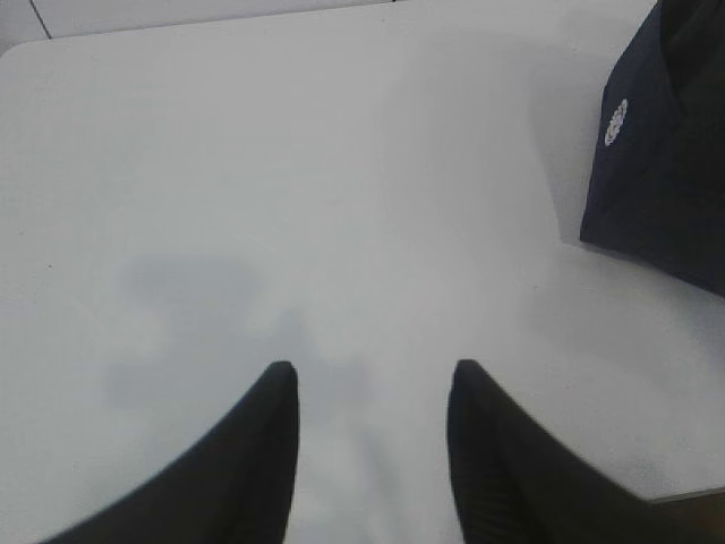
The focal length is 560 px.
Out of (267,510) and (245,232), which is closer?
(267,510)

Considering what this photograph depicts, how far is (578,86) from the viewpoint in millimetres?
542

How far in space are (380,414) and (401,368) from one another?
34mm

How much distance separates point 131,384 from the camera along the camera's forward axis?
1.229 feet

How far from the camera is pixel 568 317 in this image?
0.392 metres

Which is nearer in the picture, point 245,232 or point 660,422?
point 660,422

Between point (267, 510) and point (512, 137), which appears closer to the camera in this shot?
point (267, 510)

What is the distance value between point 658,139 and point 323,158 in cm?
26.7

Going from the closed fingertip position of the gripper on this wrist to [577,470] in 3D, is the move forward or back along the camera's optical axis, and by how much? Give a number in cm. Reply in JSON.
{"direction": "back", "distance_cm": 4.3}

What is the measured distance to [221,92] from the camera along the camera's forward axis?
559 millimetres

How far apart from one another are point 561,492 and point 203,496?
45mm

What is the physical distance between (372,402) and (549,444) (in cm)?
28.5

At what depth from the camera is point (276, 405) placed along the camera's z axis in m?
0.096

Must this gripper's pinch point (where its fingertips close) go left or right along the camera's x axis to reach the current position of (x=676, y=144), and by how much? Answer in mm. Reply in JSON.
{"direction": "right", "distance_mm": 179}

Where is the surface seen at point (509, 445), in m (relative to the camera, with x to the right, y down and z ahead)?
(0.022, 0.029, 0.084)

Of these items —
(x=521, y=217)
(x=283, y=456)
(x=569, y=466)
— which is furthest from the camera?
(x=521, y=217)

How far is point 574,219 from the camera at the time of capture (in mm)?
444

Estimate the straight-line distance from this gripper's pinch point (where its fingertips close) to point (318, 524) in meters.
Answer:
0.235

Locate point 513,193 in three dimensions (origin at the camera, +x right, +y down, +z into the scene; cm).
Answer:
(12.5, -5.0, 46.3)

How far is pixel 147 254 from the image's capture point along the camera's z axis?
0.440 metres

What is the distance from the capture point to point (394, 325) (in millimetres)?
393

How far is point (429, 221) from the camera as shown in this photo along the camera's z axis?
1.471ft

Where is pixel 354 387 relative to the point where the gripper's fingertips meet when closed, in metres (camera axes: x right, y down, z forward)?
(-0.008, 0.056, 0.247)

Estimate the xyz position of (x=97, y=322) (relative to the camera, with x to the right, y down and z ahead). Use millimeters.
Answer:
(-191, 50, 404)

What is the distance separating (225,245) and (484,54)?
33.5cm

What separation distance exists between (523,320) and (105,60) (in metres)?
0.504

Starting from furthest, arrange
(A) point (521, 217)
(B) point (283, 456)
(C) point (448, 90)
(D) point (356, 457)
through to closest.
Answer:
(C) point (448, 90) → (A) point (521, 217) → (D) point (356, 457) → (B) point (283, 456)
